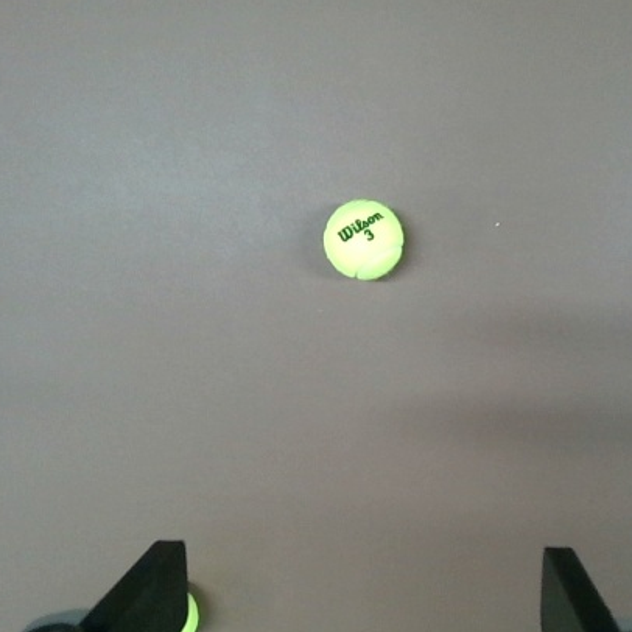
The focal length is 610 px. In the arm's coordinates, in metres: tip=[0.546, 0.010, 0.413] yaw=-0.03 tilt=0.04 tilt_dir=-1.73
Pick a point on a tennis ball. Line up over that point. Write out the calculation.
Tennis ball: at (361, 240)
Spot straight below the gripper: (395, 361)
Offset right in the image ~ -0.024 m
Offset up in the image ~ 0.111 m
Image right, in the arm's axes = (cos(yaw), sin(yaw)) = (cos(-0.03), sin(-0.03)) = (1.000, -0.030)
Image up, in the arm's axes = (-sin(yaw), cos(yaw)) = (0.030, 1.000)
Move = offset right * image right + offset up * image up = -0.024 * (1.000, -0.030) + 0.111 * (0.030, 1.000) = (-0.021, 0.112) m
Target = tip + move = (0.546, 0.010) + (-0.021, 0.112) = (0.525, 0.122) m
Length of the move = sqrt((-0.021)**2 + 0.112**2) = 0.114 m
Lined up already (within 0.02 m)? 0.114 >= 0.02, so no
